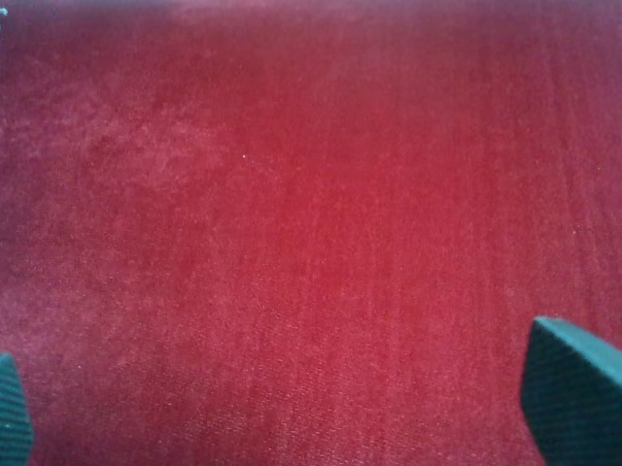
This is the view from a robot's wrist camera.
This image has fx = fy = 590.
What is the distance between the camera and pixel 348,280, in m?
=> 0.418 m
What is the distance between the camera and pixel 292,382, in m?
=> 0.378 m
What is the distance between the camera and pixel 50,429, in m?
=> 0.365 m
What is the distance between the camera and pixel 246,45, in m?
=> 0.562 m
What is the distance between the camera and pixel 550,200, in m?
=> 0.451 m
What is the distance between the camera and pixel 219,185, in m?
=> 0.468 m
